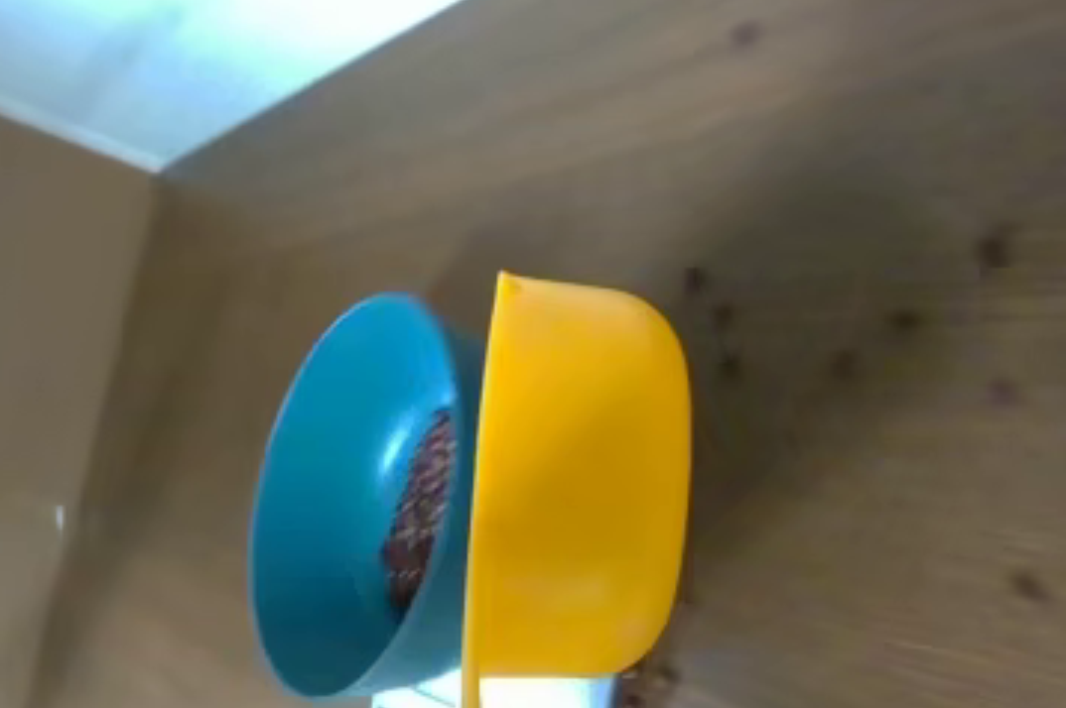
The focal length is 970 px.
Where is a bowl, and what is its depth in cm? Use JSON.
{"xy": [394, 373], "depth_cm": 45.2}
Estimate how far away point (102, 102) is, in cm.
97.9
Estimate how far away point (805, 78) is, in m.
0.392
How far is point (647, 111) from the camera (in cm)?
46.6
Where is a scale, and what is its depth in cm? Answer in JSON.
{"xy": [567, 706], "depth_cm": 38.3}
